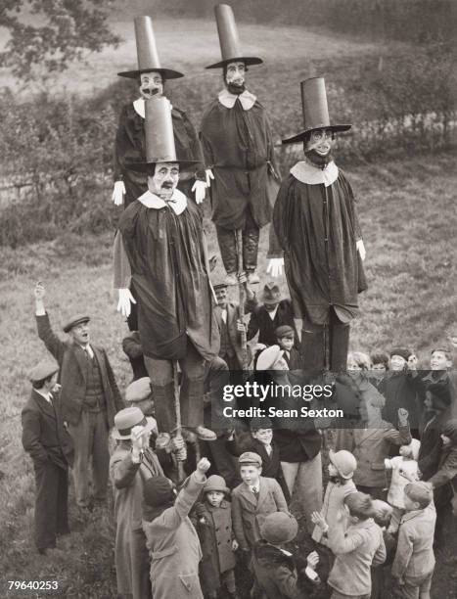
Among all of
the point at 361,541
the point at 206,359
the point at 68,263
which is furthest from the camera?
the point at 68,263

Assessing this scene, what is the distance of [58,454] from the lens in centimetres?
551

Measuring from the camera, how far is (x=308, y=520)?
5320mm

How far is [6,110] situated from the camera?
8.04 m

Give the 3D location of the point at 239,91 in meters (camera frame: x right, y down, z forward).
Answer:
(0.09, -1.65, 6.04)

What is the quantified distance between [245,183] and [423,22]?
3146 mm

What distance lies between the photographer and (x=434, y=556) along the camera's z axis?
501cm

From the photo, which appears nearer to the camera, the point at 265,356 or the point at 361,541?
the point at 361,541

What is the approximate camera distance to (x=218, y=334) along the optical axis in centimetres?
516

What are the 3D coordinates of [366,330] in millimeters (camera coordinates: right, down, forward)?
(1311, 293, 7211)

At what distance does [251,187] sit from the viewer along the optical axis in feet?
20.5

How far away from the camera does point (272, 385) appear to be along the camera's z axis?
17.5 feet

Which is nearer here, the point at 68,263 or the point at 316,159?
the point at 316,159

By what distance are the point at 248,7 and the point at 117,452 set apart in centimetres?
457

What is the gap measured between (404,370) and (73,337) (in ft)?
8.17

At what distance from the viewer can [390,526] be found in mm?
4734

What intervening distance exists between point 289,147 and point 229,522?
5.44 meters

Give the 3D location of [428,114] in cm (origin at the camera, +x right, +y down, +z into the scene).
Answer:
(234, -217, 889)

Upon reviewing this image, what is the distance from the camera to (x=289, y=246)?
5492 mm

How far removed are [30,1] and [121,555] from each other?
5338mm

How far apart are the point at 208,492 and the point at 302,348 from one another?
138 centimetres

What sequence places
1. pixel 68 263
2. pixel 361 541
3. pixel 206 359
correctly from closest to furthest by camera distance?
pixel 361 541 → pixel 206 359 → pixel 68 263

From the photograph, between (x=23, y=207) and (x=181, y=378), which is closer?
(x=181, y=378)
